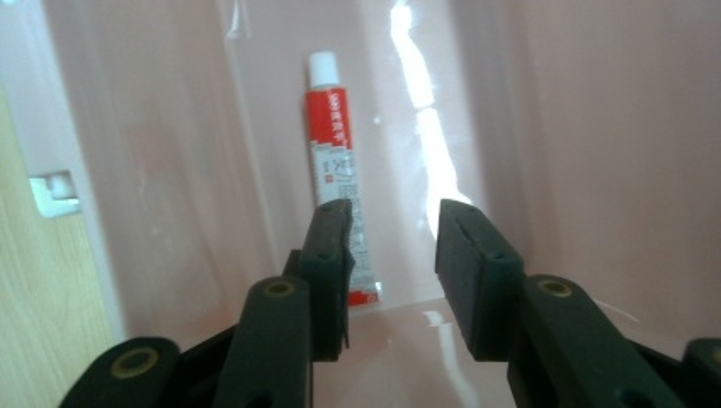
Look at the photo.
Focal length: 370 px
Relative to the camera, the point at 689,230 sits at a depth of 11 cm.
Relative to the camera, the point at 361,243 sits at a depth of 20 cm.
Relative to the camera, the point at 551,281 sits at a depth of 7 cm.
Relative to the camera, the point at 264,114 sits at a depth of 20 cm.
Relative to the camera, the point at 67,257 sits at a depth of 20 cm.
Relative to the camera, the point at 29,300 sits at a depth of 20 cm.
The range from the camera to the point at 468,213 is 9 cm.
